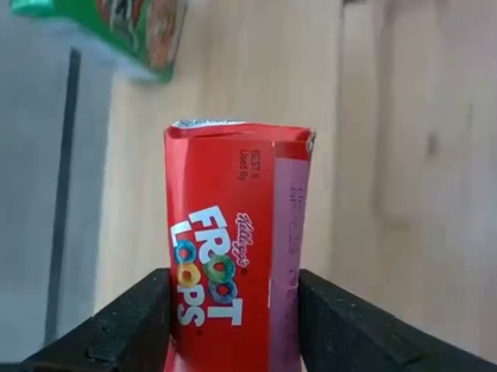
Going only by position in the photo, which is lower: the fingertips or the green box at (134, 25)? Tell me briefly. In the photo, the fingertips appear lower than the green box at (134, 25).
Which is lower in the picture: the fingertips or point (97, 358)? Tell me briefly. In the picture, point (97, 358) appears lower than the fingertips.
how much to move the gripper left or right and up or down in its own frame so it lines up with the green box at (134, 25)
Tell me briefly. Shift 0.054 m to the left and 0.090 m up.
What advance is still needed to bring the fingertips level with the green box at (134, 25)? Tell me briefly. The green box at (134, 25) is 0.201 m ahead.
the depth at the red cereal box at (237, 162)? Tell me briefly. I'd estimate 0.096 m.
